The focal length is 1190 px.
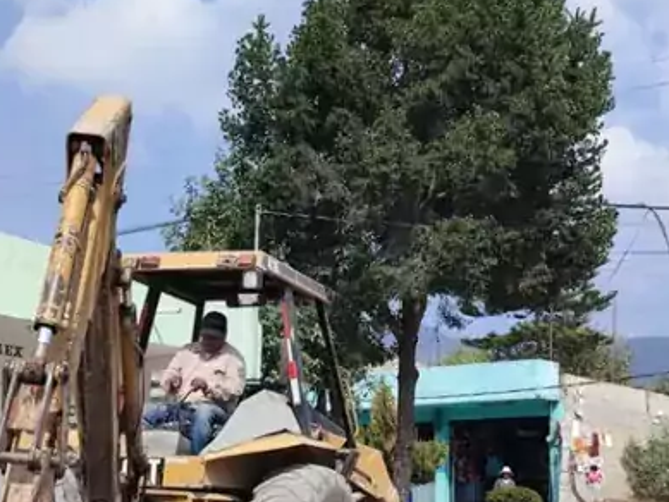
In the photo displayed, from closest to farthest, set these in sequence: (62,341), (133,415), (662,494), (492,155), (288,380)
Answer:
(62,341) < (133,415) < (288,380) < (492,155) < (662,494)

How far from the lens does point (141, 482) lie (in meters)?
7.64

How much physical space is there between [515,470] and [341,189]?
716 inches

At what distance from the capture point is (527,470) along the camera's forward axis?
3316cm

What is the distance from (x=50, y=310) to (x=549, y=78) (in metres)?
13.2

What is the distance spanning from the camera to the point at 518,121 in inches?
685

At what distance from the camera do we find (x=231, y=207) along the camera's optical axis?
18.6 metres

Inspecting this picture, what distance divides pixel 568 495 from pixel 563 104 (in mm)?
14494

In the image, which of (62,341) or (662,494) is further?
(662,494)

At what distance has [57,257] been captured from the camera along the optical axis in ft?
17.9

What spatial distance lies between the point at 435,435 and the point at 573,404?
14.7ft

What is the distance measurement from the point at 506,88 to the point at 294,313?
925 cm

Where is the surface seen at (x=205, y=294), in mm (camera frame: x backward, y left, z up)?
(-9295, 988, -344)

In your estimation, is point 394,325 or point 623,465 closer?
point 394,325

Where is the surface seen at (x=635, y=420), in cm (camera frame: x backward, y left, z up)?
(-3254, -839, -470)

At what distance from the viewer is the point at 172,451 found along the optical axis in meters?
8.39

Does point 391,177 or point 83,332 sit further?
point 391,177

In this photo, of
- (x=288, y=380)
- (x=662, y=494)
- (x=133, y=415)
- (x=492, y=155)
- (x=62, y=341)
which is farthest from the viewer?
(x=662, y=494)

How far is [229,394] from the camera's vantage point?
8.58m

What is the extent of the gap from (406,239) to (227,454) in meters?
9.83

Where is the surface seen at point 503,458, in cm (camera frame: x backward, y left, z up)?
(-3339, -479, -589)

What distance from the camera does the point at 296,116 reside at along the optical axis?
58.9 ft

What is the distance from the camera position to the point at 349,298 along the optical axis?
58.3 ft
